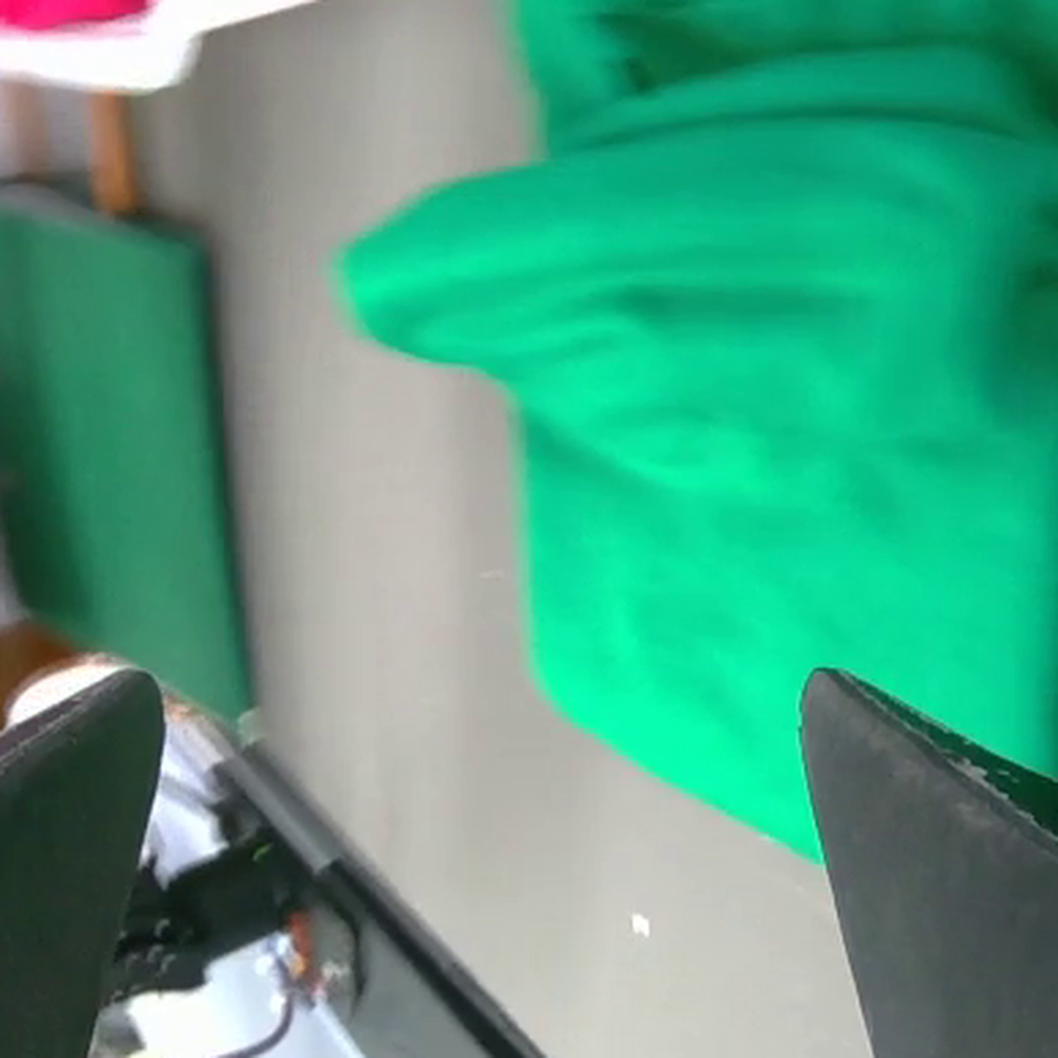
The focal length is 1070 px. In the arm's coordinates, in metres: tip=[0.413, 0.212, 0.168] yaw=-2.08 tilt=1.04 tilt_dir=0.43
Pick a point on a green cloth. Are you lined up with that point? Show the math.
Green cloth: pixel (868, 293)
Where the gripper would land if lowered vertically: (980, 527)
Error right in the image ≈ -0.031 m
Error up in the image ≈ 0.046 m
Image right, in the arm's axes = (cos(yaw), sin(yaw)) = (cos(-2.08), sin(-2.08)) = (-0.487, -0.873)
Image up, in the arm's axes = (-sin(yaw), cos(yaw)) = (0.873, -0.487)
Move = error right × image right + error up × image up = -0.031 × (-0.487, -0.873) + 0.046 × (0.873, -0.487) = (0.055, 0.005) m
Target = tip + move = (0.413, 0.212) + (0.055, 0.005) = (0.468, 0.217) m
Distance to move = √(0.055² + 0.005²) = 0.055 m
Lined up (within 0.02 m)? 0.055 ≥ 0.02, so no
